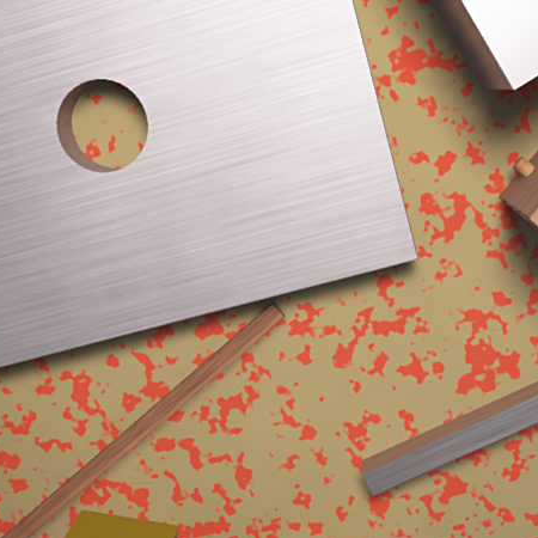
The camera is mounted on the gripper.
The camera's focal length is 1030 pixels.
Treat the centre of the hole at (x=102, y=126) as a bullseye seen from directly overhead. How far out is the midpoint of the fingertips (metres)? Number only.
0.101

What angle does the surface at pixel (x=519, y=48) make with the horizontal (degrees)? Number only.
0

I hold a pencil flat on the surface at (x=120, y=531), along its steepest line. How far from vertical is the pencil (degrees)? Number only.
0

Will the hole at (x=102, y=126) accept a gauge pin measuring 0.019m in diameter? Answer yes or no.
Yes.

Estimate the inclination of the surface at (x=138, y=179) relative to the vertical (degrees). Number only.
90

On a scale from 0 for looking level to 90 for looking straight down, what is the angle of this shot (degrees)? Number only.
79

